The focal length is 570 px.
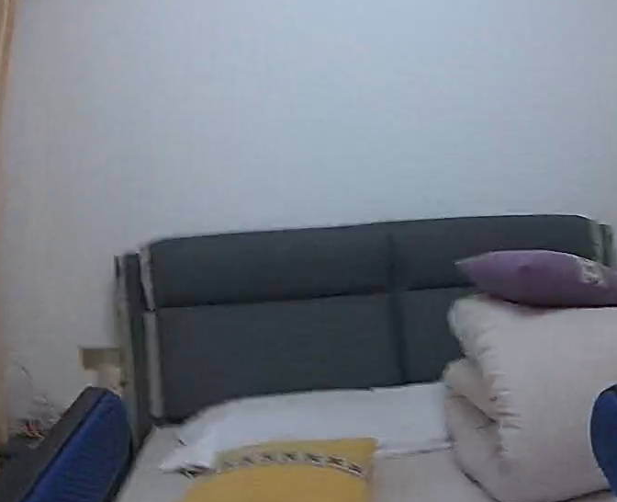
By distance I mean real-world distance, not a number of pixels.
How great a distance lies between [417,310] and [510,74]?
1213mm

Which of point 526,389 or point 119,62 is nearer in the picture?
point 526,389

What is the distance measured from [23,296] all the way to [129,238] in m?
0.554

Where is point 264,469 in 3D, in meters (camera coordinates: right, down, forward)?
(-0.103, 0.485, 1.167)

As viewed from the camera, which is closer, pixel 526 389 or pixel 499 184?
pixel 526 389

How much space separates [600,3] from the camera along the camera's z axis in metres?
2.465

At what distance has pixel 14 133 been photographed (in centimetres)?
222.7

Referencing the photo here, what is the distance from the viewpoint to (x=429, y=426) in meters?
1.635

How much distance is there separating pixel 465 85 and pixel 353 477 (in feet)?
6.144

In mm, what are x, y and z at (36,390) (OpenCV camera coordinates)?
(-1163, 599, 2108)

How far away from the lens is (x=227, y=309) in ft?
7.163

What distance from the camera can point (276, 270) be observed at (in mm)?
2194

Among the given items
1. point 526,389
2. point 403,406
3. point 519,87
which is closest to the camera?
point 526,389

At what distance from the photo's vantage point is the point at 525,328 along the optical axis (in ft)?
3.842

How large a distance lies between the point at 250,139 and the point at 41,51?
1118 millimetres

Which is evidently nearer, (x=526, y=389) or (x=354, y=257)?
(x=526, y=389)

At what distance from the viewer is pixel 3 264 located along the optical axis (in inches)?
85.54

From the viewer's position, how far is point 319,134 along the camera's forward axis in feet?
7.637

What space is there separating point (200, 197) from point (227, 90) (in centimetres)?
48.1

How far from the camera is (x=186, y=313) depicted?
217.0 cm

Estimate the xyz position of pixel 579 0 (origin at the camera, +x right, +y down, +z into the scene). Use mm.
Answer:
(1417, -1315, 2456)

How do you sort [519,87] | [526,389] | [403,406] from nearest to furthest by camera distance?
[526,389] → [403,406] → [519,87]

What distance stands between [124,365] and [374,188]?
127.3cm
